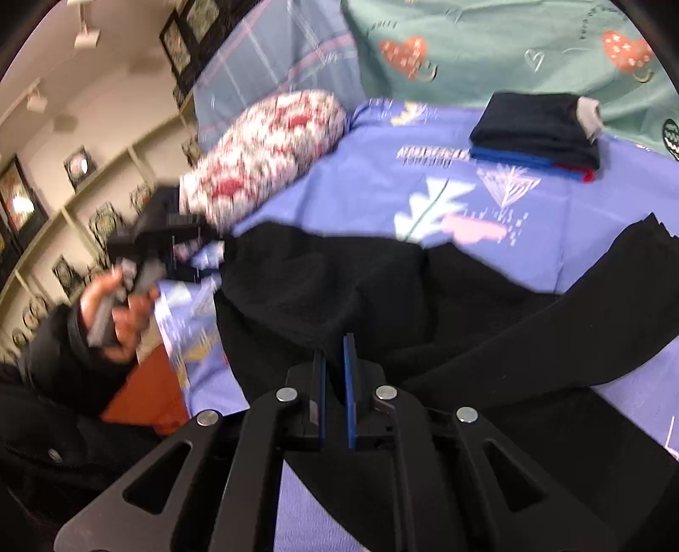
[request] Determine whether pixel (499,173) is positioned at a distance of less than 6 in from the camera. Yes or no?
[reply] no
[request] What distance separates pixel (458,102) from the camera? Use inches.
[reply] 19.9 in
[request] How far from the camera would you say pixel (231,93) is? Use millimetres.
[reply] 1006 mm
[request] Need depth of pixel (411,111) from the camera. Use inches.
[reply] 22.9 in
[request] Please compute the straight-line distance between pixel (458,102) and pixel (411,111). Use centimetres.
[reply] 13.7 cm
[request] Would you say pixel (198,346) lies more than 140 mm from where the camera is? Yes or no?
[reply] yes
